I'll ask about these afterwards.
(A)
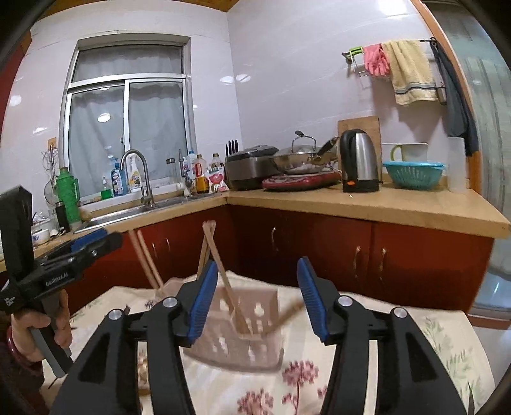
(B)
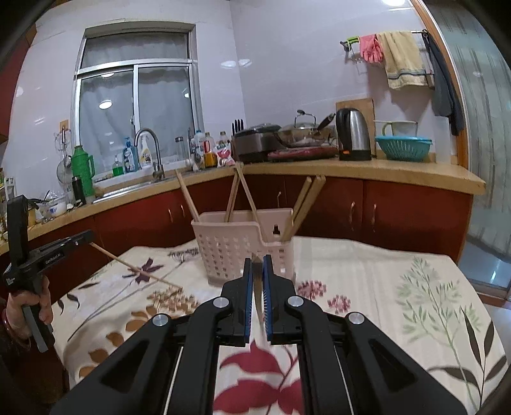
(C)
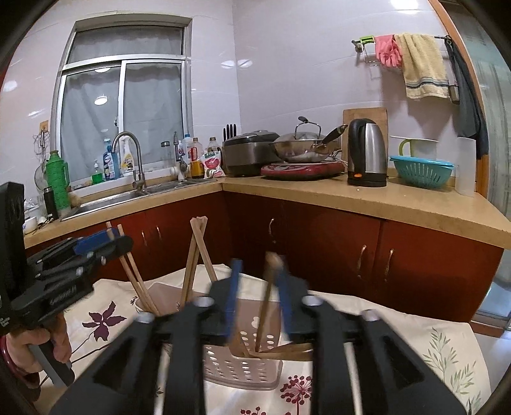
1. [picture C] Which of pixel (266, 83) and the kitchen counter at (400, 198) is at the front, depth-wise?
kitchen counter at (400, 198)
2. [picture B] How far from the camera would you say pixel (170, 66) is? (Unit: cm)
127.4
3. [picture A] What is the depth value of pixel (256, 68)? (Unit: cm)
130.5
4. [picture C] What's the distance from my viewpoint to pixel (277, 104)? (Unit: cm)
121.8
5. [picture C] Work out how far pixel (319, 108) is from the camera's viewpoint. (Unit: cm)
99.7
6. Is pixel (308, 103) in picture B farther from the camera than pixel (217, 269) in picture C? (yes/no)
Yes.
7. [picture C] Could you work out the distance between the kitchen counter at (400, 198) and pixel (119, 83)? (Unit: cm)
173.5
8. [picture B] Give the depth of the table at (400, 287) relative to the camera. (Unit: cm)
28.3
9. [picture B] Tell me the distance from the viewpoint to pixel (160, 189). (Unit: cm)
81.8
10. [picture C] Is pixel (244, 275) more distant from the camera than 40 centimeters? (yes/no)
Yes.
